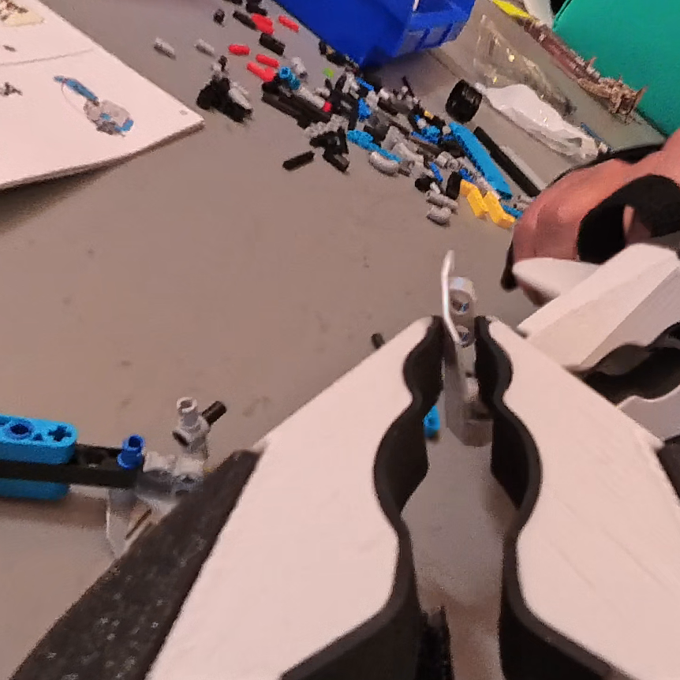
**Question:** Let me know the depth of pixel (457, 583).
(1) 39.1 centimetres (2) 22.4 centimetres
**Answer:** 2

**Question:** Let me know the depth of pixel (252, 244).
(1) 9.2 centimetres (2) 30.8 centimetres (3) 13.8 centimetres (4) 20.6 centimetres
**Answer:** 2

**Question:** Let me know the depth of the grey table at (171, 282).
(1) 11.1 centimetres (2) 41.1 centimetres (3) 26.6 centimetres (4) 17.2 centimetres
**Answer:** 3

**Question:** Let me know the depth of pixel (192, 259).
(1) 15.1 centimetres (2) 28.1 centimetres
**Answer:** 2

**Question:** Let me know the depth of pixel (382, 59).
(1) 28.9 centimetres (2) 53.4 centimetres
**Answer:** 2

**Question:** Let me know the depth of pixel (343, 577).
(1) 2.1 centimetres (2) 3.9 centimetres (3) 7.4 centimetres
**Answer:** 3

